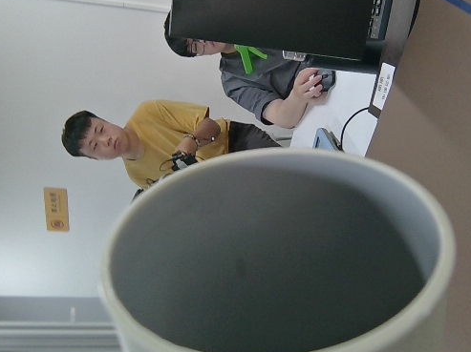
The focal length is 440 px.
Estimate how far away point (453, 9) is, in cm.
55.0
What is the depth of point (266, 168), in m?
0.138
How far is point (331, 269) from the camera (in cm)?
14.4
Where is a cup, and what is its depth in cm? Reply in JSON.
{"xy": [271, 260], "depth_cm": 14.7}
